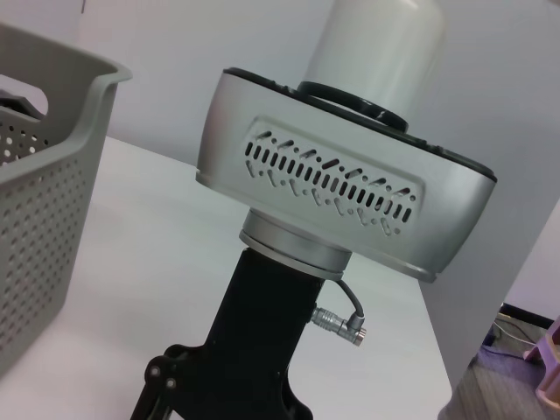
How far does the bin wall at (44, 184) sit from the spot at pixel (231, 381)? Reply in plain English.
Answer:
The distance separating the spot at pixel (231, 381) and the bin wall at (44, 184) is roughly 15.0 centimeters.
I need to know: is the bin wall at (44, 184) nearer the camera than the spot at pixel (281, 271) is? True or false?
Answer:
false
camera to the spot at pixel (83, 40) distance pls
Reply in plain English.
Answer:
Judging by eye, the spot at pixel (83, 40) is 82.5 centimeters from the camera.
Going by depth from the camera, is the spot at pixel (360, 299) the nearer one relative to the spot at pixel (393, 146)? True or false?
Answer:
false
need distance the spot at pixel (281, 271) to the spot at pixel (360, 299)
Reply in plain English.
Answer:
The vector from the spot at pixel (281, 271) to the spot at pixel (360, 299) has a length of 38.1 centimeters.
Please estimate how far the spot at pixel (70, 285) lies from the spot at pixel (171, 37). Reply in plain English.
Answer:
The spot at pixel (171, 37) lies at a distance from the spot at pixel (70, 285) of about 49.8 centimeters.
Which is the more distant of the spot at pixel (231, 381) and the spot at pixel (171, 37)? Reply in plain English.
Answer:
From the camera's viewpoint, the farther of the spot at pixel (231, 381) and the spot at pixel (171, 37) is the spot at pixel (171, 37).
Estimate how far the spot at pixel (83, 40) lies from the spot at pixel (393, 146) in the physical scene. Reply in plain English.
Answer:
Measured point to point, the spot at pixel (393, 146) and the spot at pixel (83, 40) are 75.0 centimeters apart.
